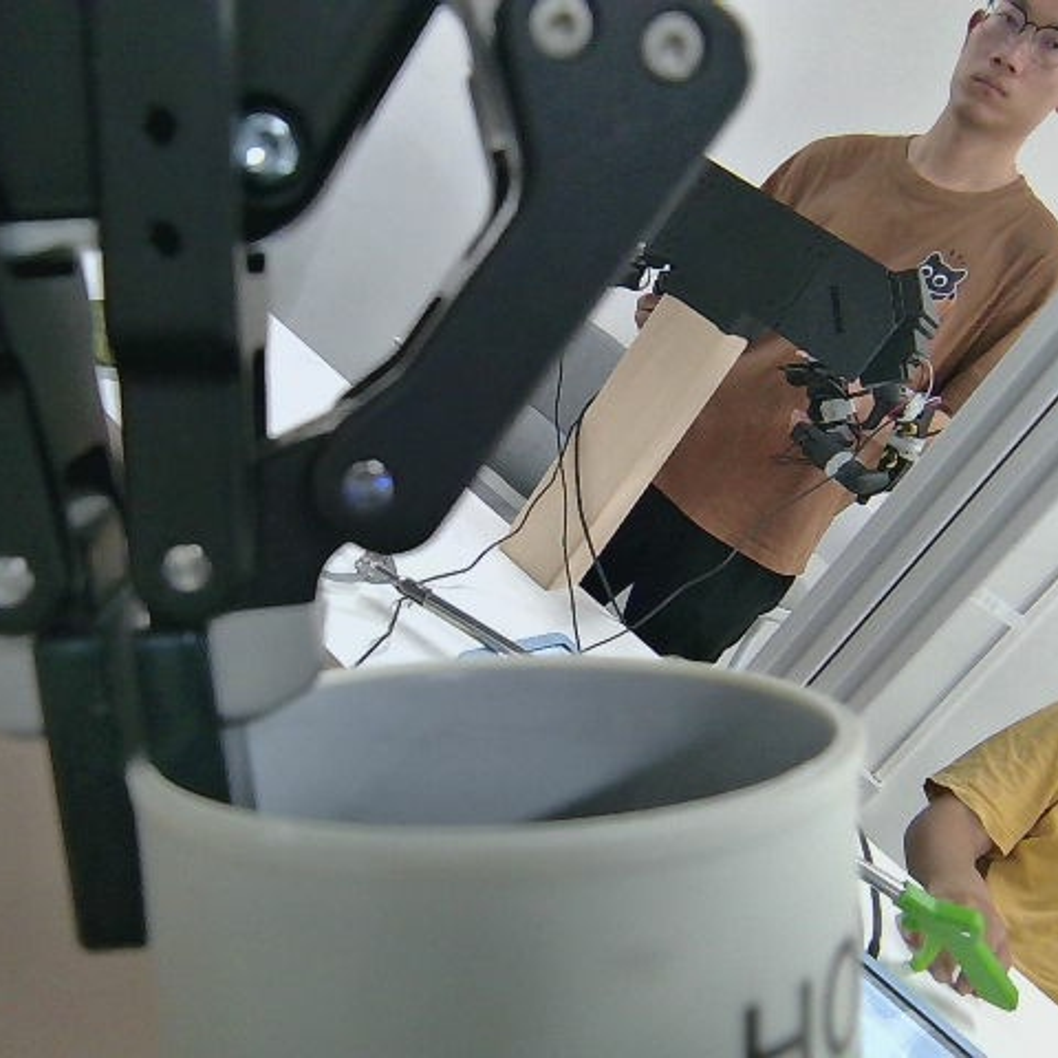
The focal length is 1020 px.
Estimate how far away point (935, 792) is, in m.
1.441
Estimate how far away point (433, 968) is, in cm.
9.7
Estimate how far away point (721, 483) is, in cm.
158.7
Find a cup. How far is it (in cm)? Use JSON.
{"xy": [525, 858], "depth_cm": 9.2}
